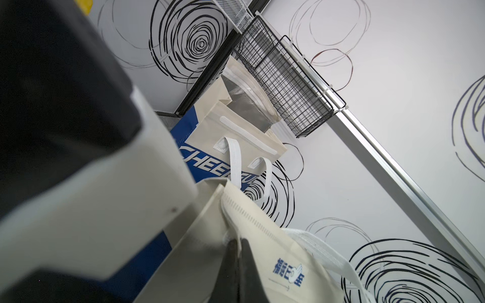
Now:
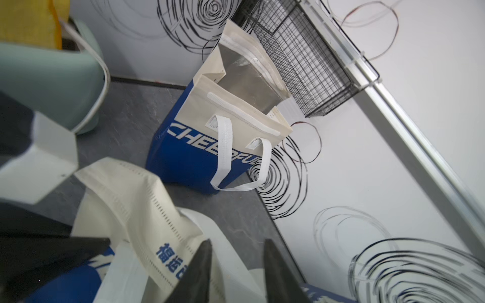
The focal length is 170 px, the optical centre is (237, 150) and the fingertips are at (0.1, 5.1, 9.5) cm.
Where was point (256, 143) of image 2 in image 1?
[257, 162]
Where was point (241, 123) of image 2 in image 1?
[245, 144]
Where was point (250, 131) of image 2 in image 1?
[253, 151]
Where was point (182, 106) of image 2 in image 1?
[195, 130]
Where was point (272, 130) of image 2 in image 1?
[271, 150]
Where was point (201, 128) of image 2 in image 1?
[209, 150]
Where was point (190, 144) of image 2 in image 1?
[196, 166]
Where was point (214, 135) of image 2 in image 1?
[221, 157]
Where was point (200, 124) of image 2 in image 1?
[208, 146]
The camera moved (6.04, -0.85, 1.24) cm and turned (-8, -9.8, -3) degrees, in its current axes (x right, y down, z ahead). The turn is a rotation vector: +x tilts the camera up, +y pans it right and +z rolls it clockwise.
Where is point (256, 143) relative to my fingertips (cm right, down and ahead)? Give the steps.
Match in image 1: (257, 162)
Lens distortion: small
With the camera's turn undone = (257, 162) rotated by (8, 9.8, 3) degrees = (287, 140)
Parallax in x = 287 − 256 = 31 px
Pixels from centre = 287 − 237 = 50 px
Depth = (focal length × move right − pixels from centre × move ahead) ÷ parallax = (170 × 6.04 − 50 × 1.24) ÷ 31 = (1026.8 − 62) ÷ 31 = 964.8 ÷ 31 = 31.1 cm
Right of the camera = (x − centre x) × depth ÷ focal length = (256 − 237) × 31.1 ÷ 170 = 3.5 cm
Down from the camera = (y − centre y) × depth ÷ focal length = (143 − 150) × 31.1 ÷ 170 = -1.3 cm
Offset = (right, down, depth) − fingertips = (3.5, -1.3, 31.1) − (0.1, 5.1, 9.5) = (3.4, -6.4, 21.6) cm
Between the fingers? no
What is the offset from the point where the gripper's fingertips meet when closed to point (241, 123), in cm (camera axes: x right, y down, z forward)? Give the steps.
Match in image 1: (245, 144)
Lens distortion: small
With the camera's turn undone = (245, 144) rotated by (8, 9.8, 3) degrees = (276, 121)
Parallax in x = 276 − 241 = 35 px
Pixels from centre = 276 − 237 = 39 px
Depth = (focal length × move right − pixels from centre × move ahead) ÷ parallax = (170 × 6.04 − 39 × 1.24) ÷ 35 = (1026.8 − 48.36) ÷ 35 = 978.44 ÷ 35 = 28.0 cm
Right of the camera ≈ 0.6 cm
Down from the camera ≈ -4.2 cm
Offset = (right, down, depth) − fingertips = (0.6, -4.2, 28.0) − (0.1, 5.1, 9.5) = (0.5, -9.3, 18.5) cm
Between the fingers? no
